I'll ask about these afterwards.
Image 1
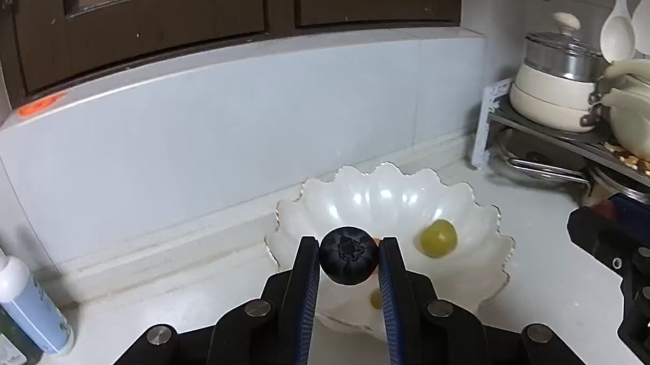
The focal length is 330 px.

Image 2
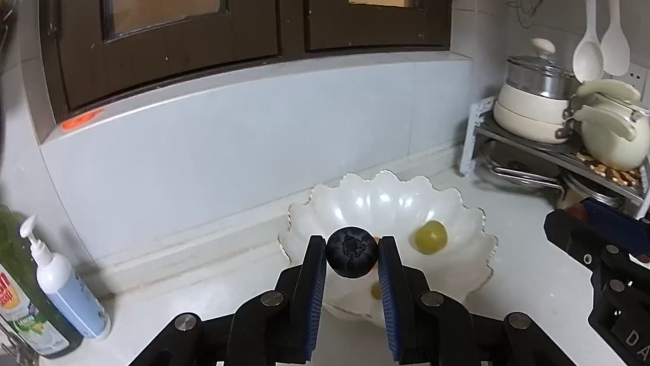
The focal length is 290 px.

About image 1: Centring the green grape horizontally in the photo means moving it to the left.
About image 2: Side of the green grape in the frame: right.
